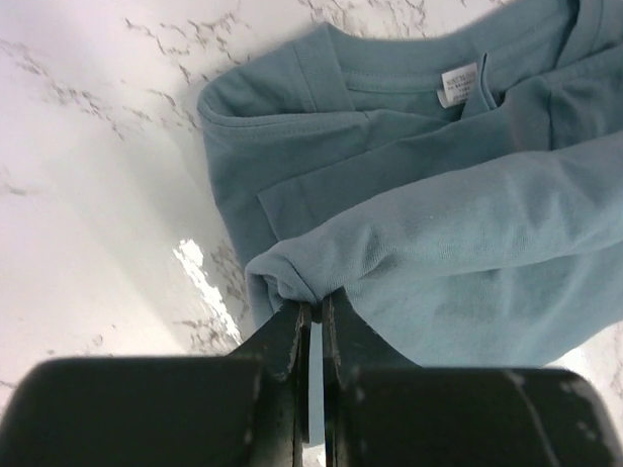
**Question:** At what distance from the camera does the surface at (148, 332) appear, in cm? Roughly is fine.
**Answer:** I'd say 23 centimeters.

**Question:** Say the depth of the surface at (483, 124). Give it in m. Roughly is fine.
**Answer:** Estimated at 0.23 meters.

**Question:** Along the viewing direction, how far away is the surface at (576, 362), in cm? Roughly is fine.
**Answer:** Roughly 30 centimeters from the viewpoint.

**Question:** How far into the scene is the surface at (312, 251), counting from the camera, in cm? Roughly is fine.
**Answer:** Maybe 13 centimeters.

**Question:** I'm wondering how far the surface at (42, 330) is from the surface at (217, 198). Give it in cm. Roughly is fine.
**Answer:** Roughly 12 centimeters in a straight line.

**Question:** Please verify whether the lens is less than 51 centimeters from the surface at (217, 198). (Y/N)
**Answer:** Y

